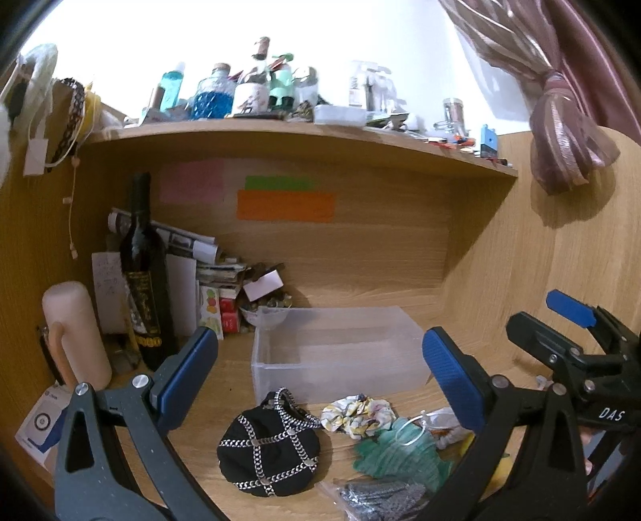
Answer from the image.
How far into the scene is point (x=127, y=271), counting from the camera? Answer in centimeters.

Close to 24.9cm.

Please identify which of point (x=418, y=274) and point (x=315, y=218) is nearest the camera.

Pretty sure it's point (x=315, y=218).

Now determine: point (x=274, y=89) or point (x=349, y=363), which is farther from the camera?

Point (x=274, y=89).

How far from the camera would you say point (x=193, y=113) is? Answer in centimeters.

It's about 26.8cm away.

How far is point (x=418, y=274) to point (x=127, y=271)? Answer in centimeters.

I'd say 61.7cm.

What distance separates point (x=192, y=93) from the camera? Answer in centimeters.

Depth: 40.3cm.

